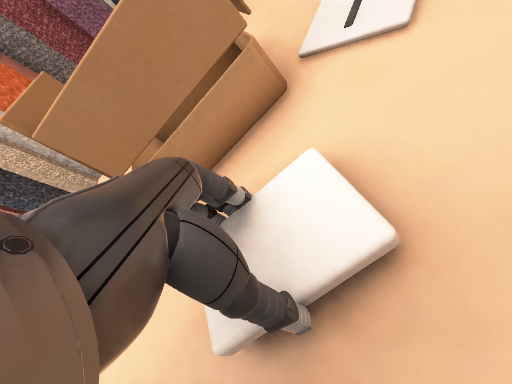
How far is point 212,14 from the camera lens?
17.4 centimetres

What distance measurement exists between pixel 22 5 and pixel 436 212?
0.73 metres

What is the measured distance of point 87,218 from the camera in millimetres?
55

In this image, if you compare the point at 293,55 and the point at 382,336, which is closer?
the point at 382,336

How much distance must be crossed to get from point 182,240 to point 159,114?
6.54 inches

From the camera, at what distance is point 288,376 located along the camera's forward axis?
133 millimetres

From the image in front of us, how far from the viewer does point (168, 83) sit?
192 mm

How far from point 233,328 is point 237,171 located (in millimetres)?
144

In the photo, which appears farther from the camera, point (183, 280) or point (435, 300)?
point (435, 300)

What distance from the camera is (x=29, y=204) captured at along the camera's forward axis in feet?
2.27

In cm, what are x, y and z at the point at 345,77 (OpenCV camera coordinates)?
(7.5, -9.6, 19.8)

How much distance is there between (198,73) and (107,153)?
0.11 metres

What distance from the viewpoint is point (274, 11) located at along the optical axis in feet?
1.09

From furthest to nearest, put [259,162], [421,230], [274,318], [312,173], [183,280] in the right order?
[259,162] > [312,173] > [421,230] > [274,318] > [183,280]

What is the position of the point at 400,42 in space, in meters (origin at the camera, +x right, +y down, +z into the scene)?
(0.108, -0.112, 0.177)

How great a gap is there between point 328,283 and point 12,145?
761 mm

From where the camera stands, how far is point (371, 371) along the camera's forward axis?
0.367ft

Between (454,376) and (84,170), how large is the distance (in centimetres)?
80.7

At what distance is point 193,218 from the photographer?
79 mm

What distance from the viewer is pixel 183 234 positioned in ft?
0.24

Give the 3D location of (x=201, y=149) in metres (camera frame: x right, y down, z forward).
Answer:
(-0.056, -0.044, 0.244)

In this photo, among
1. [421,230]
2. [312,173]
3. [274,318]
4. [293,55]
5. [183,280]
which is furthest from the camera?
[293,55]

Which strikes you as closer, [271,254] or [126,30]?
[271,254]
